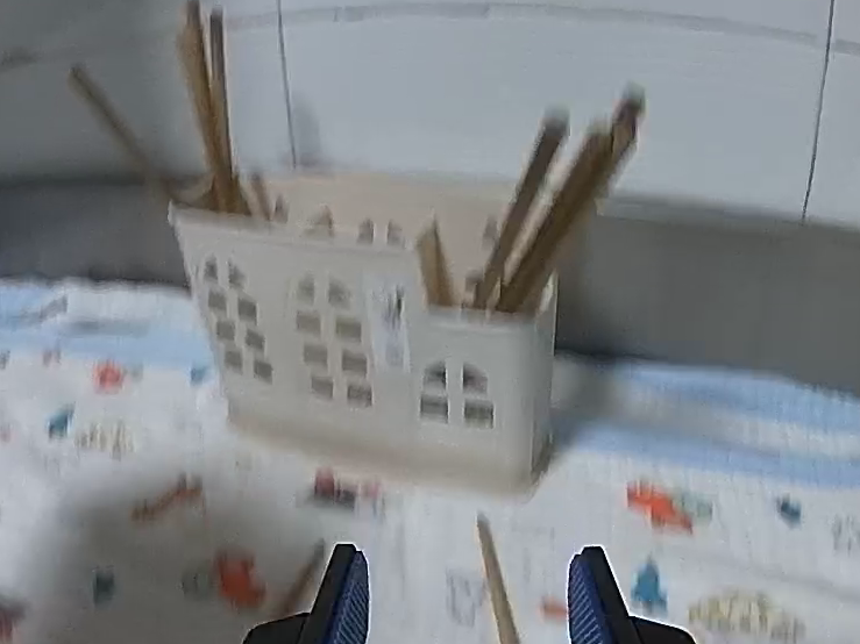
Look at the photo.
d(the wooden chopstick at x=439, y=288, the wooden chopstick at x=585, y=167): 16.9 centimeters
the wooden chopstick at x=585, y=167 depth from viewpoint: 21.2 centimeters
